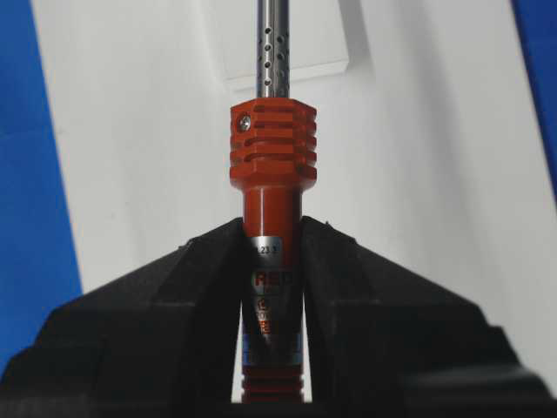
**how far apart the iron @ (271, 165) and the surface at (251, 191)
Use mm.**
10mm

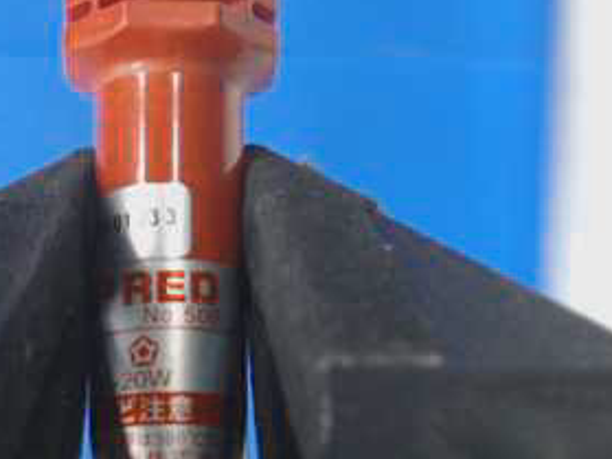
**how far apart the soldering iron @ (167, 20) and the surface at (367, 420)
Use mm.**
76mm

